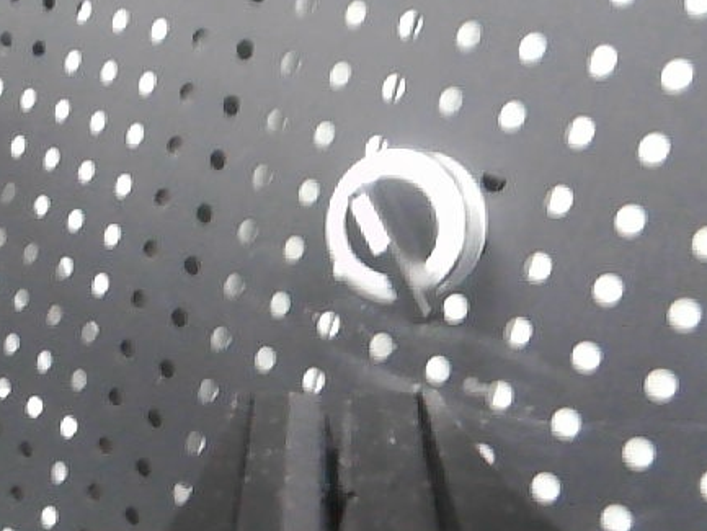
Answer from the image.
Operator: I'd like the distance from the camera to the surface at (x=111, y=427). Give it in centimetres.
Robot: 26.2 centimetres
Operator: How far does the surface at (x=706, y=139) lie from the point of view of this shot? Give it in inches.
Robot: 7.0 inches
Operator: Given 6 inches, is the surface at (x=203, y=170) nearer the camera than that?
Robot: No
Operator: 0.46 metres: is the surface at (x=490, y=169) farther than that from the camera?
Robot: No
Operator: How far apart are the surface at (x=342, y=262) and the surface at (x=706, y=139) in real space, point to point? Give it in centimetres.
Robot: 8.5 centimetres
